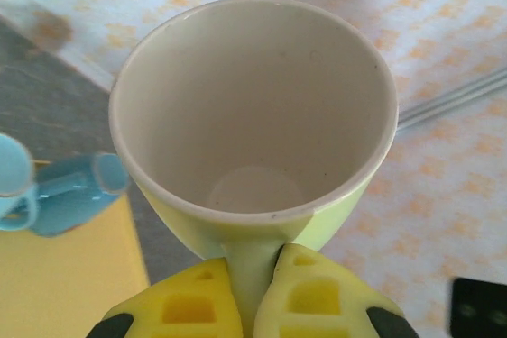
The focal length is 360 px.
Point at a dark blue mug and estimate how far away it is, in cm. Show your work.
Position in the image: (78, 186)
Endpoints: (62, 159), (86, 221)
Apparent span = sqrt((86 - 62)^2 + (221 - 159)^2) = 66 px
Real span: about 7.1 cm
Distance = focal length * real span / apparent span = 360 * 7.1 / 66 = 38.7 cm
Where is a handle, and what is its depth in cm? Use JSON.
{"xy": [22, 216], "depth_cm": 34.0}
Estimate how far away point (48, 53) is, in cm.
53.1
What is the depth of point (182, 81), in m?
0.125
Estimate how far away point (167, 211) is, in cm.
8.5
